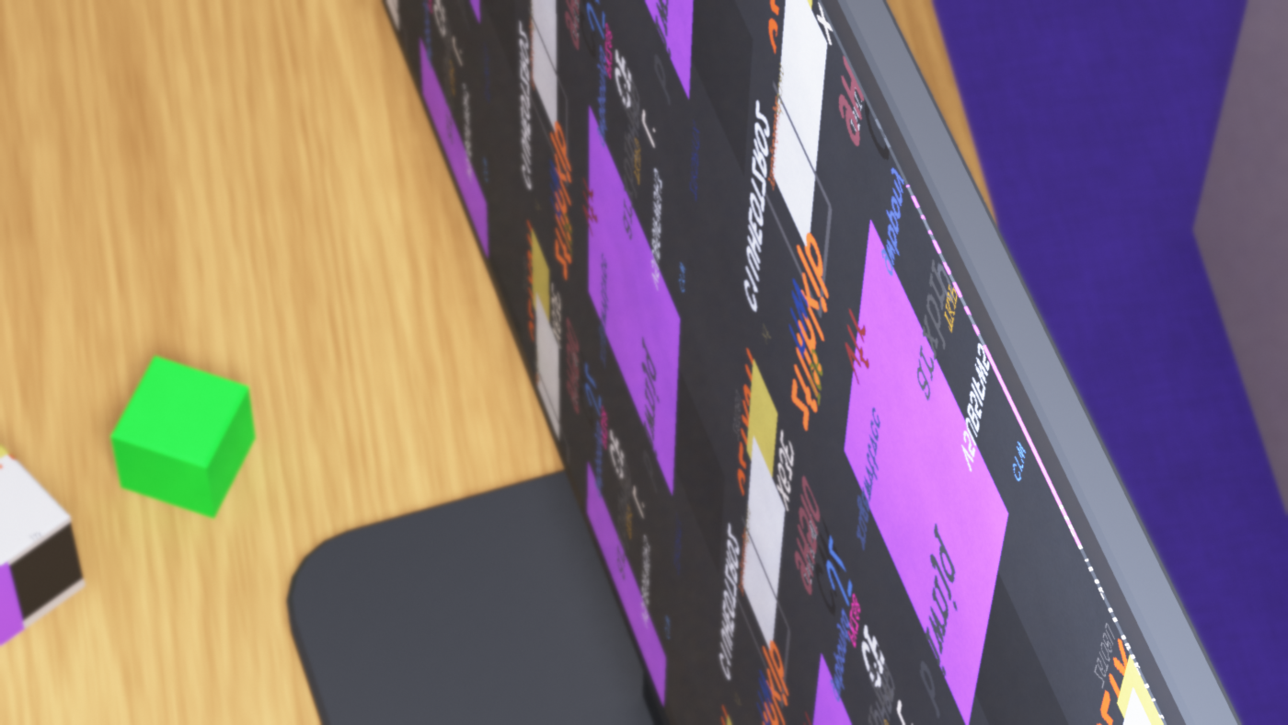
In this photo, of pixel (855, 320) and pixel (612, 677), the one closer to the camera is pixel (855, 320).
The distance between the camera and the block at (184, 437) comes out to 42in.
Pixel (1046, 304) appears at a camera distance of 74in.
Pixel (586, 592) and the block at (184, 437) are 5in apart.
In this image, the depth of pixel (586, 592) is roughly 42in.
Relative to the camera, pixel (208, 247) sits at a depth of 45in.
